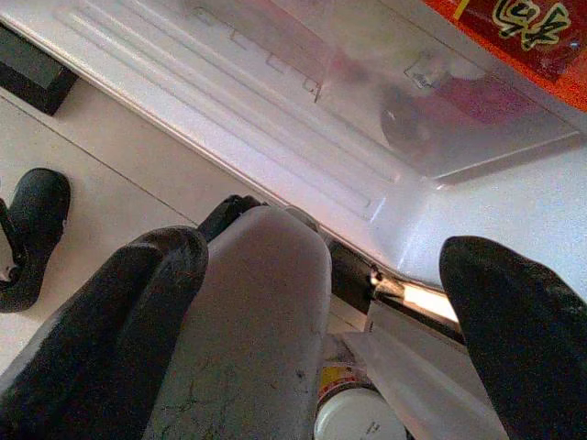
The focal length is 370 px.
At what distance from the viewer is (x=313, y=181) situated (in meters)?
0.443

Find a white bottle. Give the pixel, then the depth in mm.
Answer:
[359,418], 337 mm

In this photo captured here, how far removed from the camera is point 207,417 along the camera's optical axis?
7.9 cm

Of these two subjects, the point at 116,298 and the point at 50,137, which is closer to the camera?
the point at 116,298

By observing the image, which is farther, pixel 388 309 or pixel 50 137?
pixel 50 137

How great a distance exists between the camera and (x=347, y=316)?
1.810 ft

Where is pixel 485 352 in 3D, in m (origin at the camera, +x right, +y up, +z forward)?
(0.043, -0.031, 0.083)

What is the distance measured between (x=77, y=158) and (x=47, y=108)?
0.077 m

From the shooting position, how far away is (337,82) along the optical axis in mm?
405

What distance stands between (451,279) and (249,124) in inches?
14.44

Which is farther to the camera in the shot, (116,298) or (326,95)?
(326,95)

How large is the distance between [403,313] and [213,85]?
1.087ft

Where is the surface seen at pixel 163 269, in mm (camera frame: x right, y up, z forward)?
(-26, -11, 74)

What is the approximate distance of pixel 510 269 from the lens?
0.246ft

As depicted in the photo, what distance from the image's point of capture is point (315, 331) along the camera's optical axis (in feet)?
0.373

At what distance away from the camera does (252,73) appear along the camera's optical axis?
427 millimetres

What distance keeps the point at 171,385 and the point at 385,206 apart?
39.5 centimetres

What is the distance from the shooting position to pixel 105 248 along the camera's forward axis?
1.809 ft
